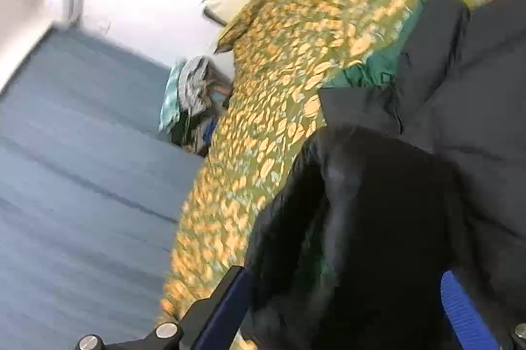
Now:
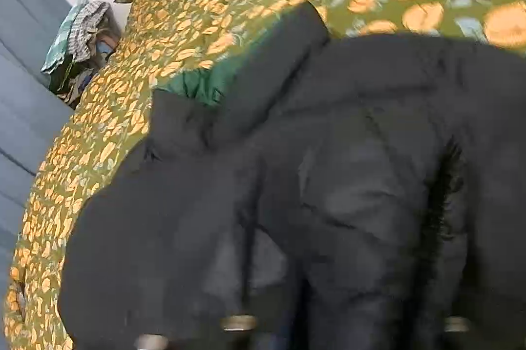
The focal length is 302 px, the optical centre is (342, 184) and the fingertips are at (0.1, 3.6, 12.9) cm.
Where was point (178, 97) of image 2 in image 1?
[347, 89]
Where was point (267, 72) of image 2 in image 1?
[433, 41]
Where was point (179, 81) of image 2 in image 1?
[341, 77]
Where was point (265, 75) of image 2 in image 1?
[432, 43]
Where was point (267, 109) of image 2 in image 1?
[446, 68]
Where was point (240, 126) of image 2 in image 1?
[430, 86]
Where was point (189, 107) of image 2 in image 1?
[364, 92]
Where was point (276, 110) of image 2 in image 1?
[452, 68]
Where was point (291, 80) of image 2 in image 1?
[456, 41]
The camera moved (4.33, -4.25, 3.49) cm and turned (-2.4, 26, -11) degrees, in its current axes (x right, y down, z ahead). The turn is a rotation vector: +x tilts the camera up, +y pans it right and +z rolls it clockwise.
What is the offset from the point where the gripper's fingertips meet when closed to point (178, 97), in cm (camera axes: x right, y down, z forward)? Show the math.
Same point in image 1: (347, 89)
Lens distortion: too large to triangulate
Depth by eye: about 22.9 cm
Right of the camera: about -14.4 cm
Down from the camera: about -7.7 cm
Offset = (right, down, depth) - fingertips = (-14.4, -7.7, 22.9) - (0.1, 3.6, 12.9) = (-14.5, -11.3, 10.0) cm
Between the fingers? no
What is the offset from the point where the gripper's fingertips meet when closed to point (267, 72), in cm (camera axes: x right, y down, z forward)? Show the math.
Same point in image 1: (433, 41)
Lens distortion: too large to triangulate
Depth by eye: about 18.7 cm
Right of the camera: about -5.0 cm
Down from the camera: about -7.5 cm
Offset = (right, down, depth) - fingertips = (-5.0, -7.5, 18.7) - (0.1, 3.6, 12.9) = (-5.1, -11.1, 5.8) cm
Between the fingers? no
